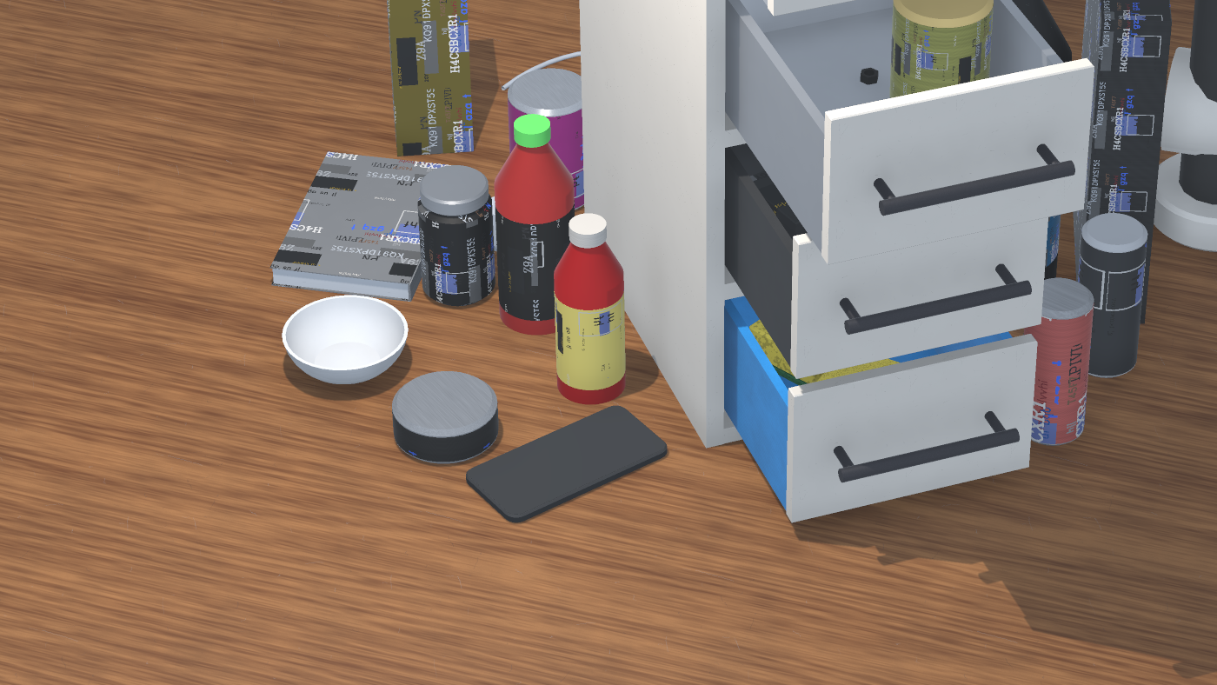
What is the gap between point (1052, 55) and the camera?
103.59 inches

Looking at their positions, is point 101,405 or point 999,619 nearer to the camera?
point 999,619

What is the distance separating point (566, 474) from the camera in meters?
2.883

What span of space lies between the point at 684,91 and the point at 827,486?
0.325 meters

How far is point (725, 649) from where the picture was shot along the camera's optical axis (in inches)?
107.28

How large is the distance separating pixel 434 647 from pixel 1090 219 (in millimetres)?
650

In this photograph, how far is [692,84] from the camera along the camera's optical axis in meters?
2.746

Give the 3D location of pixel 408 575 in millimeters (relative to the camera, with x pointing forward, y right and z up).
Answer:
(2800, -155, -179)

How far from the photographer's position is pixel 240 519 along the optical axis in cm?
285.7

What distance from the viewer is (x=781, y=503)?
2837 millimetres

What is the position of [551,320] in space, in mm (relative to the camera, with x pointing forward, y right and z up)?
(3039, -48, 19)

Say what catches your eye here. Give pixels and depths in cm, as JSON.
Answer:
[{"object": "nut", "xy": [868, 76], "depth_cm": 278.4}, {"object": "bottle", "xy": [589, 315], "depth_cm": 291.4}]

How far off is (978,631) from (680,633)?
0.225 metres

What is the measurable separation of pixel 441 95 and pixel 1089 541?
762 millimetres

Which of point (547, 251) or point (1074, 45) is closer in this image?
point (547, 251)

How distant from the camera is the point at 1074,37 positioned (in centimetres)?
340.7

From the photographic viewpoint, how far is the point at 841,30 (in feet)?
9.349

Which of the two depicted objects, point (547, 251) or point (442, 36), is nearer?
point (547, 251)
